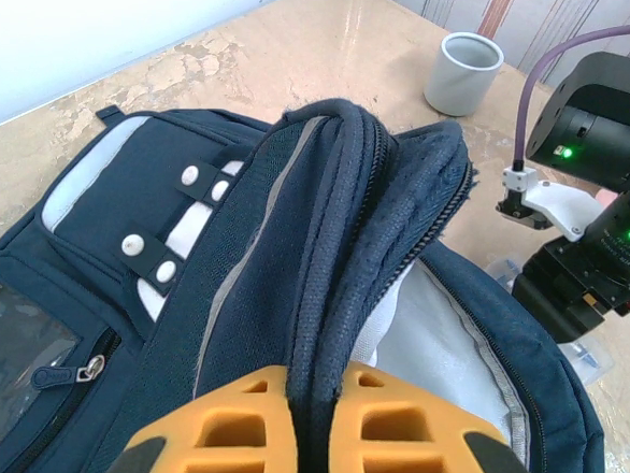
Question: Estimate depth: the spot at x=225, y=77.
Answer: about 52.8cm

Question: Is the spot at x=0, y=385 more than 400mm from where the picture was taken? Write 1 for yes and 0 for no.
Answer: 0

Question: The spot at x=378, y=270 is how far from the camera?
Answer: about 8.5cm

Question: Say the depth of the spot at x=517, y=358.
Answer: about 24.4cm

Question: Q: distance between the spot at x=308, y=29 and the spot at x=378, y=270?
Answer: about 60.6cm

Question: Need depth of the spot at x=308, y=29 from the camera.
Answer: about 60.6cm

